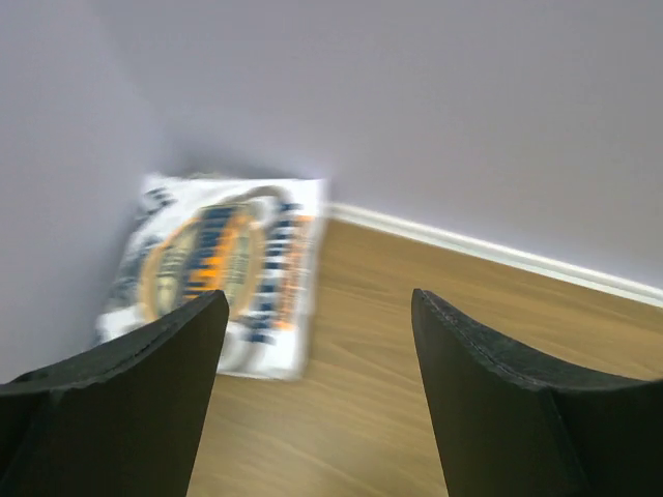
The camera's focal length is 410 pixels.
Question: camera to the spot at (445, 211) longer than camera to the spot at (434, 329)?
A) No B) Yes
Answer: B) Yes

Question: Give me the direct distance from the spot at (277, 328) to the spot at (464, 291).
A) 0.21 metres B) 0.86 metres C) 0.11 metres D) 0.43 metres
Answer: A) 0.21 metres

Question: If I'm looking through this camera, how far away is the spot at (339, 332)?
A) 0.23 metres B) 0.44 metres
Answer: B) 0.44 metres

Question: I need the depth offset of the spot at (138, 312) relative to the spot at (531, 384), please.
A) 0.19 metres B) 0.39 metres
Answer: B) 0.39 metres

